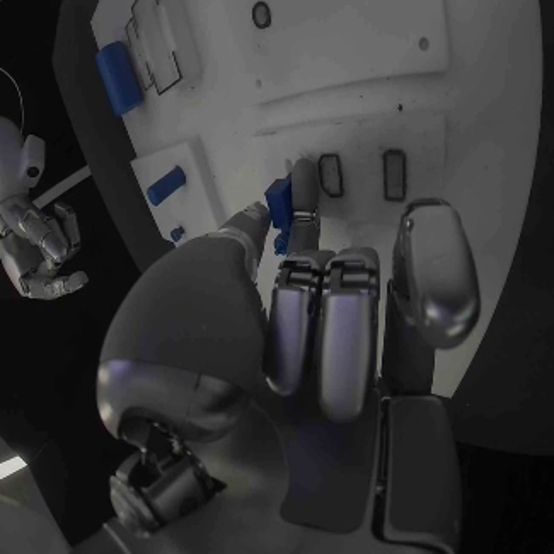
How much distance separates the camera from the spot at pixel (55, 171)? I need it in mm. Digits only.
777
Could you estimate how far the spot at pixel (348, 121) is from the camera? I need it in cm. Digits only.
10.5
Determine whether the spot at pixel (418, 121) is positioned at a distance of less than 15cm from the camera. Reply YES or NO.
YES
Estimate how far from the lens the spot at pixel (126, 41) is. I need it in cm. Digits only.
14.6
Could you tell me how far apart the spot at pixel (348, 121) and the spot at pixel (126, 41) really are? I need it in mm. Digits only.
224
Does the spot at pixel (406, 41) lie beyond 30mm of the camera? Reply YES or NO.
YES
